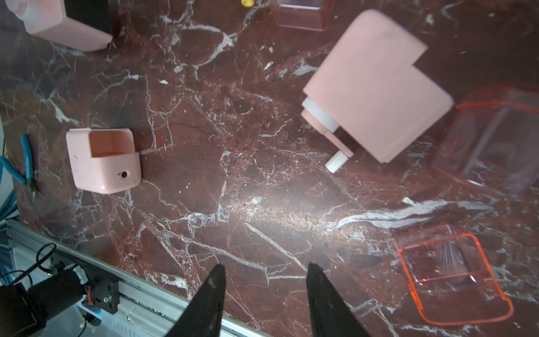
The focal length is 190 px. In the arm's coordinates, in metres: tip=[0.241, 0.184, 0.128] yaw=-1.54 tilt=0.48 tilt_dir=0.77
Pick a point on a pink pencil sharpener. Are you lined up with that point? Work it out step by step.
Pink pencil sharpener: at (103, 160)
Going straight down, the gripper lands at: (302, 203)
Gap right in the picture ≈ -0.236 m
Gap up in the picture ≈ 0.040 m
Picture right, in the arm's axes = (cos(yaw), sin(yaw)) = (cos(-1.54), sin(-1.54)) = (0.031, -1.000)
Picture up, in the arm's axes = (-sin(yaw), cos(yaw)) = (1.000, 0.031)
Move = gap right × picture right + gap up × picture up = -0.236 × (0.031, -1.000) + 0.040 × (1.000, 0.031) = (0.033, 0.237) m
Goal = tip + move = (0.241, 0.184) + (0.033, 0.237) = (0.274, 0.421) m
Length of the move = √(0.033² + 0.237²) = 0.239 m
Lined up (within 0.02 m)? 0.239 ≥ 0.02, so no
